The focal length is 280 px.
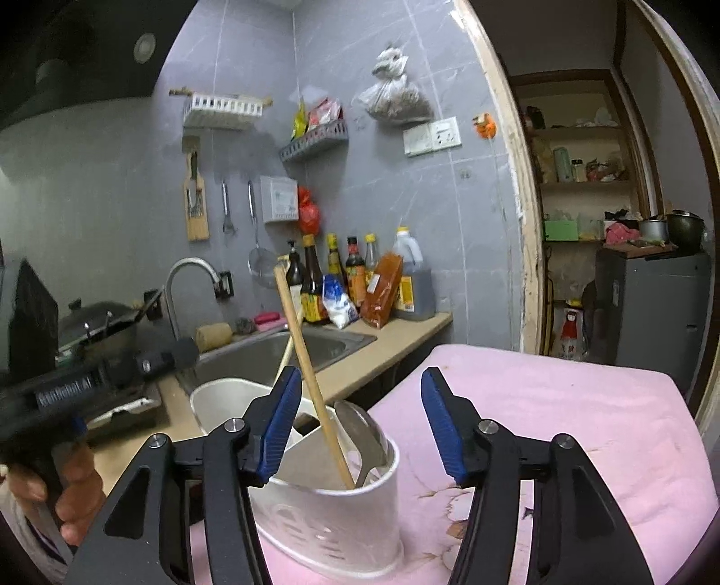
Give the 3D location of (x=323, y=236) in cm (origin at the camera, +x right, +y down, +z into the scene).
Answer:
(-12.4, -23.8, 100.2)

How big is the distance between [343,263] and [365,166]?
334mm

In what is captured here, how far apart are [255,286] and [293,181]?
15.19 inches

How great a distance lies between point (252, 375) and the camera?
0.72 m

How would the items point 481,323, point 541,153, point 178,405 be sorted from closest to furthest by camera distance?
1. point 178,405
2. point 481,323
3. point 541,153

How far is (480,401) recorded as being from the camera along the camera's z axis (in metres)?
0.33

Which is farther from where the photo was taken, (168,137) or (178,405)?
(168,137)

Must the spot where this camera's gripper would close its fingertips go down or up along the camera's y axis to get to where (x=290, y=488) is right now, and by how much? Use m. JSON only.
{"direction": "down", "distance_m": 0.053}

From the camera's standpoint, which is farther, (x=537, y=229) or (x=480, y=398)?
(x=537, y=229)

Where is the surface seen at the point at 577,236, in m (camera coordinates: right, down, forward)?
(1.349, -0.393, 1.265)

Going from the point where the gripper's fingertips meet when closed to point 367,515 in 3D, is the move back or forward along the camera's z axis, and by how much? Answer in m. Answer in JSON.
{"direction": "back", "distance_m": 0.024}

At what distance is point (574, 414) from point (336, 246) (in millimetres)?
827

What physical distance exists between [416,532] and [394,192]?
2.642 feet

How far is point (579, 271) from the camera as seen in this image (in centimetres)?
138.3

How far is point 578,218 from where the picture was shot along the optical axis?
1335 mm

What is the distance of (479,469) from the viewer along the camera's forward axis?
58 mm

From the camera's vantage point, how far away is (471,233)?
665mm

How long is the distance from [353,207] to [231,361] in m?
0.61

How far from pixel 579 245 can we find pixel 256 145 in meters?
1.91

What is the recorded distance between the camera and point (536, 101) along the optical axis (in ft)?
4.16

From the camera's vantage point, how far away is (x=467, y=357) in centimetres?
45.1

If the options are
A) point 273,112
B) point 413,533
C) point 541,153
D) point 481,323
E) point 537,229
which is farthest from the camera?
point 541,153

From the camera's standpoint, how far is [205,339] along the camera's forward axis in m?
0.67

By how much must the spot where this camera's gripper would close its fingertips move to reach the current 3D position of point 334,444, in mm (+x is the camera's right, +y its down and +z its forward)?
(-15, 52, 25)

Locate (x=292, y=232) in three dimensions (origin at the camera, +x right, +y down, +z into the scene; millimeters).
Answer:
(-234, -250, 975)

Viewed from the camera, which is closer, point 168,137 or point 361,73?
point 168,137

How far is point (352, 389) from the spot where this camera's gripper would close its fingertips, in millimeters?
335
